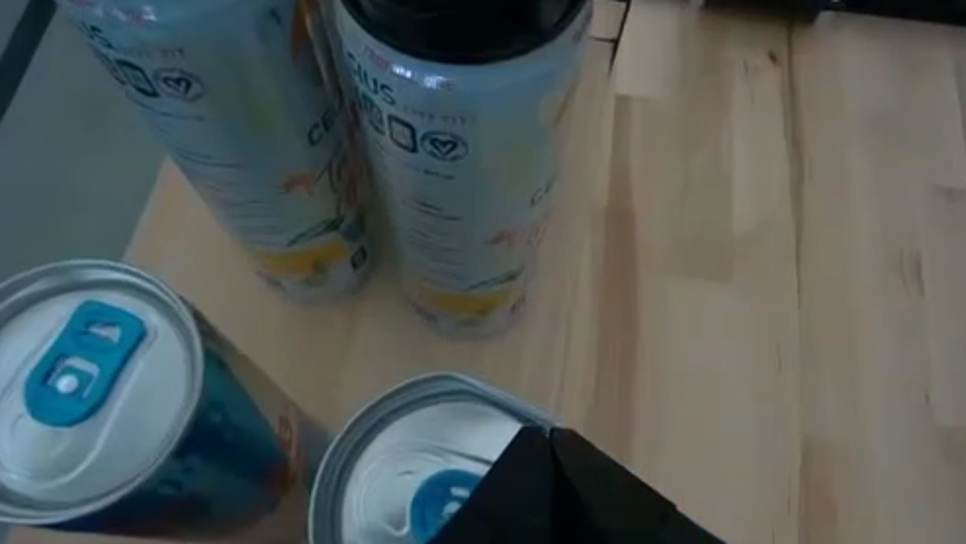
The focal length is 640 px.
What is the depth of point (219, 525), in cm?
15.7
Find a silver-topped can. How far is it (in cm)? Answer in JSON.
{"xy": [464, 65], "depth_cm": 12.5}
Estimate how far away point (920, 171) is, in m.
0.483
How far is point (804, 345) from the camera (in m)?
0.432
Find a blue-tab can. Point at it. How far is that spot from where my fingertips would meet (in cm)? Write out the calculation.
Where the fingertips would meet: at (563, 465), depth: about 11.0 cm
Blue-tab can: at (106, 425), depth: about 11.6 cm
Forward = object depth - fingertip depth = 11.6 - 11.0 = 0.6 cm
Right of the fingertips: about -8.4 cm
Down from the fingertips: about -0.6 cm
Straight-line distance = sqrt(forward^2 + right^2 + down^2) = sqrt(0.6^2 + (-8.4)^2 + (-0.6)^2) = 8.4 cm
